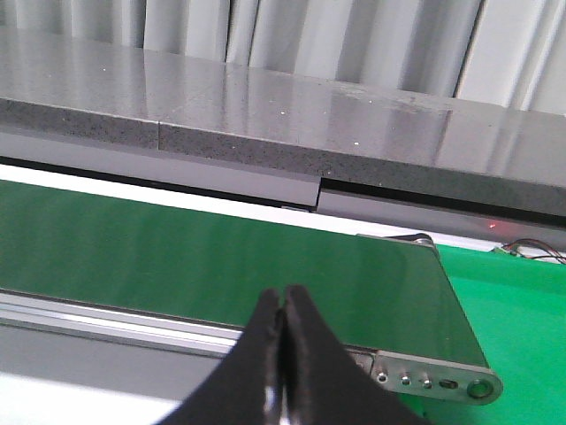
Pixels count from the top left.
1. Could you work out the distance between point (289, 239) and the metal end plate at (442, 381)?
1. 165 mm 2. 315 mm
1
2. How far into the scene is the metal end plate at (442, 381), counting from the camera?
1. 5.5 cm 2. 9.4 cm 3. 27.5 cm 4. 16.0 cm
3
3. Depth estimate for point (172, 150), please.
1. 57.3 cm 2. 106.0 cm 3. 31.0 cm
1
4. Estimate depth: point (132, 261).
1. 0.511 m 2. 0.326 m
2
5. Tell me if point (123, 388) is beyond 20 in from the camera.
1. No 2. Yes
1
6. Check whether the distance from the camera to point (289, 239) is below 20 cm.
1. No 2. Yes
1
